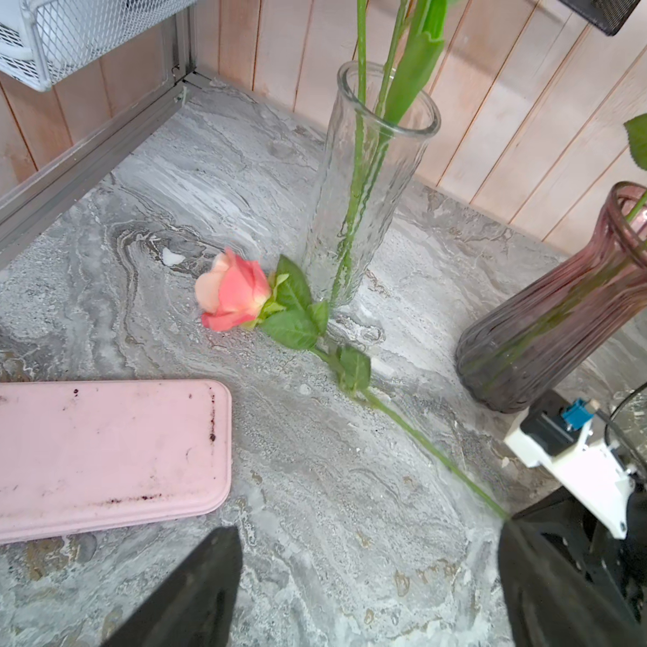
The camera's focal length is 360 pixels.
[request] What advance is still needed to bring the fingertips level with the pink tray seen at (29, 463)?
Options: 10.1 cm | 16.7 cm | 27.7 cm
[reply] 10.1 cm
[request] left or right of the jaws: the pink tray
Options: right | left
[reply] left
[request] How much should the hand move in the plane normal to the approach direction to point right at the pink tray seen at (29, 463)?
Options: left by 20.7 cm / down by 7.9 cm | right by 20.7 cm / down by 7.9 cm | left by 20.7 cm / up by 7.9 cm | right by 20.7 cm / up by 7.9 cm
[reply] left by 20.7 cm / down by 7.9 cm
